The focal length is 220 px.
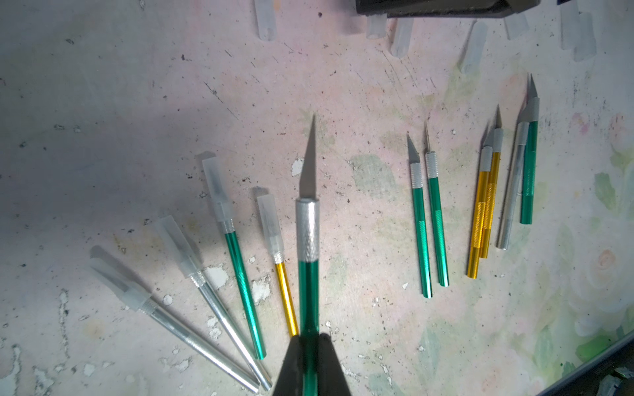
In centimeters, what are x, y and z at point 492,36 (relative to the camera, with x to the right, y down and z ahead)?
(16.0, -14.3, 19.5)

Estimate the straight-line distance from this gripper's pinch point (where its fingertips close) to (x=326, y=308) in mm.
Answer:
90

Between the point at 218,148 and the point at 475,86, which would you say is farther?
the point at 475,86

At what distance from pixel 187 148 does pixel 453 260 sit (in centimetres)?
23.8

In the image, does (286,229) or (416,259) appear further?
(416,259)

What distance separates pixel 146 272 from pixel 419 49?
0.257 m

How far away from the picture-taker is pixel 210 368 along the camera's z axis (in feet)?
0.537

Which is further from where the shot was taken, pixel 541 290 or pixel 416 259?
pixel 541 290

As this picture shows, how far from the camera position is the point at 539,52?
0.209 metres

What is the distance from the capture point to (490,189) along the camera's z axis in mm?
202

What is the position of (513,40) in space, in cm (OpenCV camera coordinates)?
(18.3, -14.4, 20.1)

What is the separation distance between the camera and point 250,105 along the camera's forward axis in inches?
6.09

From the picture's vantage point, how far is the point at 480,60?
7.67 inches

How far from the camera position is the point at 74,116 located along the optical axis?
0.133 metres

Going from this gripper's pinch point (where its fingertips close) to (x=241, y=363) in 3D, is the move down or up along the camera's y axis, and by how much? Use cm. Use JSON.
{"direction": "down", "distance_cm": 5.9}

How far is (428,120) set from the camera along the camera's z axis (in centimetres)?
18.8

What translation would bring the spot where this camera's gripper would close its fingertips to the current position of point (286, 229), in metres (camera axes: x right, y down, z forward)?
(-0.018, -0.037, 0.074)

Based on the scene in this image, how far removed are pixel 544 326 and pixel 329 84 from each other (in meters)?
0.327

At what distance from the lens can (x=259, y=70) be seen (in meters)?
0.154

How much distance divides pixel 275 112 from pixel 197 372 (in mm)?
185

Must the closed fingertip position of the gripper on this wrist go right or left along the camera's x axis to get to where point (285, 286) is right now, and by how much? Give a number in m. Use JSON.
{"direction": "left", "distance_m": 0.019}

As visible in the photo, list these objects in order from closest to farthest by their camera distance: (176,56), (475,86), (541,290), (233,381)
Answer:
(176,56), (233,381), (475,86), (541,290)

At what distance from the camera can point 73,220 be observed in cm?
13.7

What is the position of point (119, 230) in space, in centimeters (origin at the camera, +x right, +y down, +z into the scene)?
(-12.3, 1.2, 14.3)

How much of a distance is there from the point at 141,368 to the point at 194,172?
13.1 centimetres

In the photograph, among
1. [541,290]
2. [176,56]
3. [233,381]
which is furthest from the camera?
[541,290]

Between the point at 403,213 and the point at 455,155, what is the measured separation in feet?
0.228
